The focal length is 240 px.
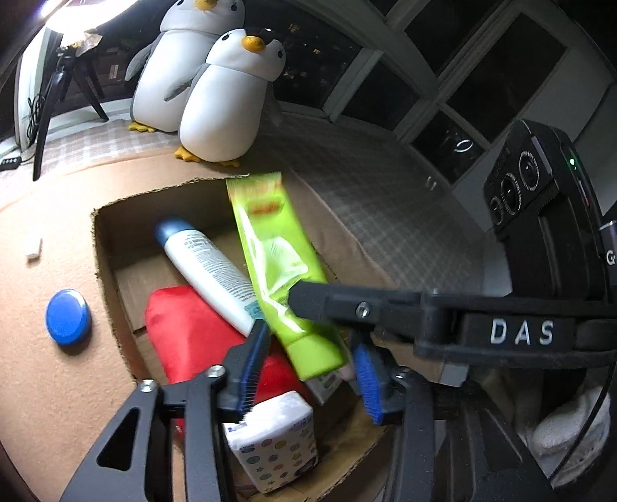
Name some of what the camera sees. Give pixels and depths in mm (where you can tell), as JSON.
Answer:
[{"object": "tissue pack", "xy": [273, 443], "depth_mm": 107}, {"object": "box", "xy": [103, 239]}, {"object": "red soft pouch", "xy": [192, 336], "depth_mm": 136}, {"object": "tube", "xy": [278, 251], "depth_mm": 128}, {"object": "blue round lid", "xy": [67, 316]}, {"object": "white spray bottle", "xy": [208, 270], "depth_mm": 168}]

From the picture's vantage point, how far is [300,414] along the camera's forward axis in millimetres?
120

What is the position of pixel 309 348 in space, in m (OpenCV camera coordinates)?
(0.000, 0.040, 0.107)

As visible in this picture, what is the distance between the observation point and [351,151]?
2.106 ft

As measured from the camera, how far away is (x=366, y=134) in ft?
2.888

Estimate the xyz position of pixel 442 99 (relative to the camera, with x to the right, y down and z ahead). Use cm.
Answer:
(78.9, -97.9, 99.7)

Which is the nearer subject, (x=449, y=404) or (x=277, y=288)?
(x=449, y=404)

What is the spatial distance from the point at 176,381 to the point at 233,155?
309mm

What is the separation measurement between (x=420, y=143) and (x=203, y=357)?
156.0 centimetres

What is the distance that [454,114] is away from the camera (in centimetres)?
100.9

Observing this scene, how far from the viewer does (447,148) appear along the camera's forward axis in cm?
112.9

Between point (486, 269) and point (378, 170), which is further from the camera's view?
point (486, 269)

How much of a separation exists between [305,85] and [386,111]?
0.602m

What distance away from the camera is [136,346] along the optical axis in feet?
0.464

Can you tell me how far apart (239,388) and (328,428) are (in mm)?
168

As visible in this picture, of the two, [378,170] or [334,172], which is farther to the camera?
[378,170]

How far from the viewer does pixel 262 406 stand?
0.125 metres

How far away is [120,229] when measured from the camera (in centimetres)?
16.0
